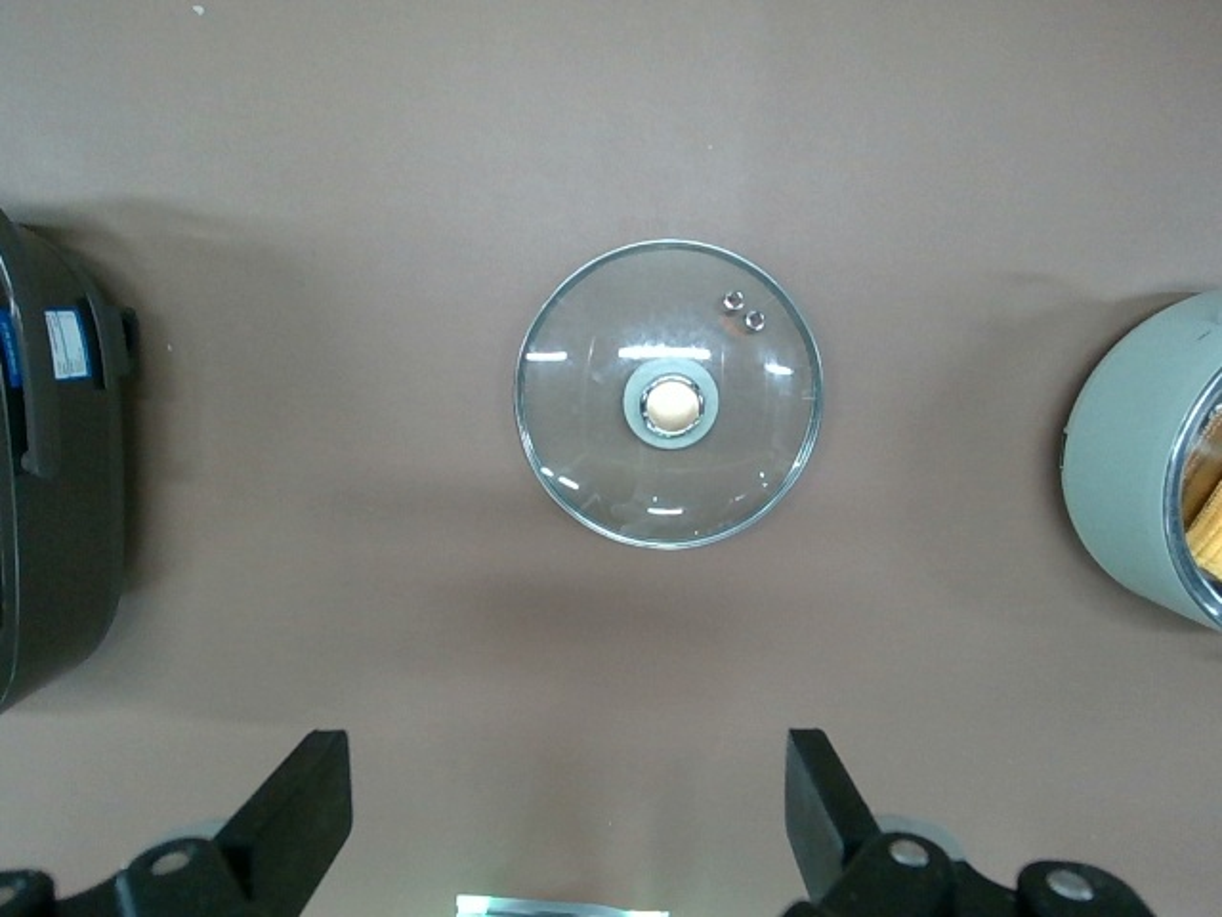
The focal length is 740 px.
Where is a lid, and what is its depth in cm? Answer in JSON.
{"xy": [669, 400], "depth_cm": 56.4}
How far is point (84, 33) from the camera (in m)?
0.530
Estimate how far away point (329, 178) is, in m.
0.548
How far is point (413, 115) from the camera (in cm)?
53.9
